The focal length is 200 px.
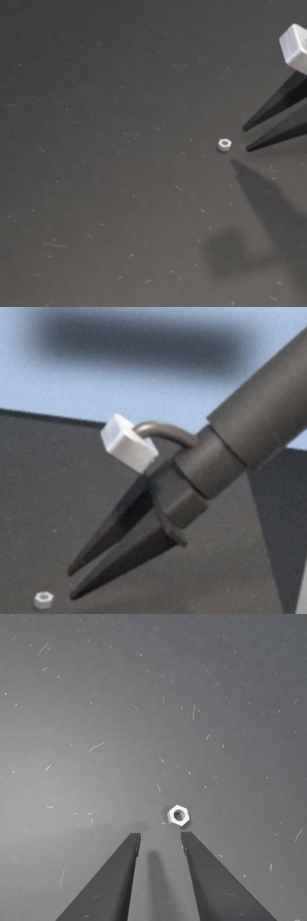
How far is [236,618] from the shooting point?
0.418m

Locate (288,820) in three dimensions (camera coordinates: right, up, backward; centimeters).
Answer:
(13.3, -5.2, -19.8)

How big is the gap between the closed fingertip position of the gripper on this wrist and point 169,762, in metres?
0.089

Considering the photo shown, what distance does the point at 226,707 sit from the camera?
0.268m

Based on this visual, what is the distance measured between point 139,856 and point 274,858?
11.9cm

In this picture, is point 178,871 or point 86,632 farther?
point 86,632

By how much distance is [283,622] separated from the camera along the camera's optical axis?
0.452 meters

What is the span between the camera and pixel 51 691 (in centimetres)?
23.0

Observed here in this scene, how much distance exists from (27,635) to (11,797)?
0.237 metres

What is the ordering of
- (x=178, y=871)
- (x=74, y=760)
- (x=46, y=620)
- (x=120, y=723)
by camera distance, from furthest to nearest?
(x=46, y=620), (x=120, y=723), (x=74, y=760), (x=178, y=871)

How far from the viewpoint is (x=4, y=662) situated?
0.786 feet

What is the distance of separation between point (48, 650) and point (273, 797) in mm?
327

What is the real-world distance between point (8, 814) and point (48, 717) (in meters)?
0.103

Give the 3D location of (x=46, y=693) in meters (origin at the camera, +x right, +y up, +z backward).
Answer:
(-0.120, 0.083, -0.226)

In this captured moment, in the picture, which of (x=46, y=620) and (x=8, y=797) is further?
(x=46, y=620)

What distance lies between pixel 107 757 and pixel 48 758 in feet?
0.176

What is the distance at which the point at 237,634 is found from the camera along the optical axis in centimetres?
38.3

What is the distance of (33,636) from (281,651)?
420 mm

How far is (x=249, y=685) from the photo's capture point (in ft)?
0.994

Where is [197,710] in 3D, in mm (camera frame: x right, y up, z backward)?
(56, 72, -255)

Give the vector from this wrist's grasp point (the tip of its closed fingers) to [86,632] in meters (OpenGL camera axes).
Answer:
(-0.105, 0.248, -0.164)

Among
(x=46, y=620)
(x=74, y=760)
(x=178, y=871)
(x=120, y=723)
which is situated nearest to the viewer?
(x=178, y=871)

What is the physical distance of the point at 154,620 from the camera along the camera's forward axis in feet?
1.163

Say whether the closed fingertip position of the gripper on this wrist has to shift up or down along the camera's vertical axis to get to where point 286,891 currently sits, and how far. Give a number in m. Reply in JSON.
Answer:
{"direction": "down", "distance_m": 0.055}

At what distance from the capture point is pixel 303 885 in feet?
0.554

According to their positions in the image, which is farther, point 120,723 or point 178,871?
point 120,723
